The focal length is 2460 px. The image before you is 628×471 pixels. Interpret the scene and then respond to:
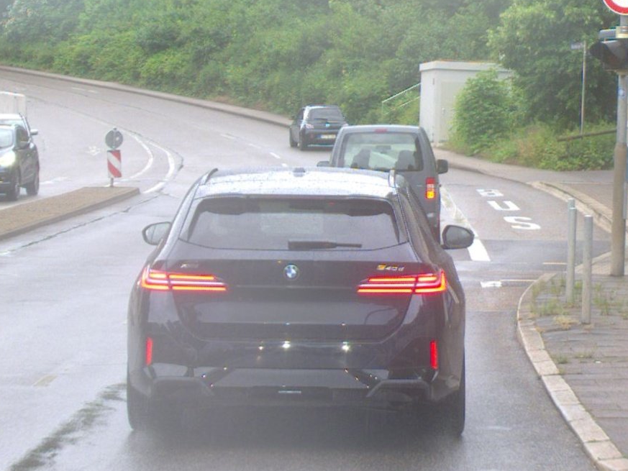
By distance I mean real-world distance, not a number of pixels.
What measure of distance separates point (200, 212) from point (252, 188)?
0.30 m

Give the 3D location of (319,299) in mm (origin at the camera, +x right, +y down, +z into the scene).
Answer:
(24, 324, 12582)

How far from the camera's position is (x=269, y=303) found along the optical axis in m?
12.5

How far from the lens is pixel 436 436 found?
1259 centimetres

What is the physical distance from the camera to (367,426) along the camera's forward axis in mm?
12521

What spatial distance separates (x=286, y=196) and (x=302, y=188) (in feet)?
0.31

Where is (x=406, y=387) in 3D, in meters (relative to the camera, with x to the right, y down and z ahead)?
(0.47, 0.77, 12.50)

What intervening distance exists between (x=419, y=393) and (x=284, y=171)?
1321mm

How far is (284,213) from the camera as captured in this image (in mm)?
12562

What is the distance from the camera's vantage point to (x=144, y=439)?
12.6 metres

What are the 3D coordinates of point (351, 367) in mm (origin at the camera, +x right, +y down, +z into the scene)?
(189, 660, 12473)

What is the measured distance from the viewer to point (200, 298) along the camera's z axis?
496 inches

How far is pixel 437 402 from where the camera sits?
12.6 metres

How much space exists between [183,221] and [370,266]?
98cm

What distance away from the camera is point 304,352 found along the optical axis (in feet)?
40.9

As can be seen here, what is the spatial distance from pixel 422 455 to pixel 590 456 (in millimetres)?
876

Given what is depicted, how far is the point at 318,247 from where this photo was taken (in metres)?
12.6

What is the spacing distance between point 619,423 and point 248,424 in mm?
2499
